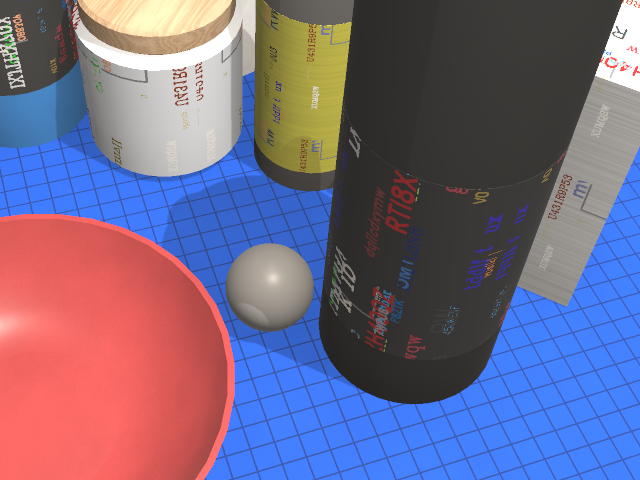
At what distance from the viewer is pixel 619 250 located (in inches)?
21.18

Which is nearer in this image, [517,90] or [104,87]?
[517,90]

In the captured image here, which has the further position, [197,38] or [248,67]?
[248,67]

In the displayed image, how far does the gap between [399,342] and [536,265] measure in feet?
0.35

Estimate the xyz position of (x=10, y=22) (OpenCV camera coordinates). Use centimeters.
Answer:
(-15.3, -10.7, 49.0)

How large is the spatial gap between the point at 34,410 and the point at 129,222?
11.9 centimetres

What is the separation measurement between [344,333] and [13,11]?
225mm

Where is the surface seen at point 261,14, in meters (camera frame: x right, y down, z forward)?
(-0.028, -0.108, 0.476)

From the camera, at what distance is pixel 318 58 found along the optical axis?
0.47 m

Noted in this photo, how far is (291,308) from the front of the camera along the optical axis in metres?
0.47

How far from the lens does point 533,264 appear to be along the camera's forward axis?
0.50 meters

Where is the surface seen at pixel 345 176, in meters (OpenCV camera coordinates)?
(0.010, -0.025, 0.387)

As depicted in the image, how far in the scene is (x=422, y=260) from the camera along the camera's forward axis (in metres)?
0.39

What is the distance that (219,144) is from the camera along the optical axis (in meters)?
0.54

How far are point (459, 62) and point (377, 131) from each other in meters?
0.05

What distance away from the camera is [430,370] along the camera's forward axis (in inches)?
17.64

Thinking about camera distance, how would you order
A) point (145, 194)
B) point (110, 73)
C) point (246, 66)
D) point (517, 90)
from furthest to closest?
point (246, 66) > point (145, 194) > point (110, 73) > point (517, 90)

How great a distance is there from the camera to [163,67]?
48.2cm

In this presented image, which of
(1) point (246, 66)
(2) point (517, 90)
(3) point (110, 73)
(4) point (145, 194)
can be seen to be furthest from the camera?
(1) point (246, 66)

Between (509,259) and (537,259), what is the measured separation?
10.5 centimetres

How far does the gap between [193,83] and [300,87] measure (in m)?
0.05

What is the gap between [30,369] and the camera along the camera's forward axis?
0.47 m

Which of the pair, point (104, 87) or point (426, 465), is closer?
point (426, 465)
